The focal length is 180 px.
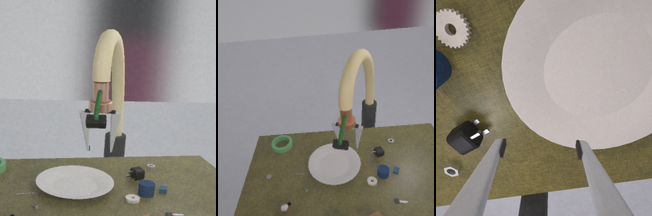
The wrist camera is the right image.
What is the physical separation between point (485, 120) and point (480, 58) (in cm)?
9.8

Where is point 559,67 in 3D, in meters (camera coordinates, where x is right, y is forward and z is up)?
(0.020, 0.227, 0.051)

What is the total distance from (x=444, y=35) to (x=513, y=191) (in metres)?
0.317

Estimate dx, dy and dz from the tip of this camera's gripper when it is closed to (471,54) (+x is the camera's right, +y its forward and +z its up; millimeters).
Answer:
(-89, 78, 95)

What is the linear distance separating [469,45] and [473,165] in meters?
0.226

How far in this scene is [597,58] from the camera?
0.719 feet

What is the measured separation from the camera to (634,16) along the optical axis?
19.3 centimetres

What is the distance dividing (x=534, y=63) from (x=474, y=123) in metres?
0.135

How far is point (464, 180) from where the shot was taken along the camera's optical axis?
368mm

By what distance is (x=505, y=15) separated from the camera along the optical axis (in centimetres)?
20.1

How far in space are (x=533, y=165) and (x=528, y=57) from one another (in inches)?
8.10

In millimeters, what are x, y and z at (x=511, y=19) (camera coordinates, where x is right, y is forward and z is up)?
(-36, 203, 99)

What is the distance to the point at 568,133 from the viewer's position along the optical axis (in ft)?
0.889

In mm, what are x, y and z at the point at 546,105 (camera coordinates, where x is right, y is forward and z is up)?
(3, 253, 4)

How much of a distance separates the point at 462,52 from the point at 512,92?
0.080m

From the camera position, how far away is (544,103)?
252mm

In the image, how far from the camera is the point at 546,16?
0.189 metres

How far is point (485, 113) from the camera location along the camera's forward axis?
274 mm

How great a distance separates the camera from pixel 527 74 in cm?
22.6
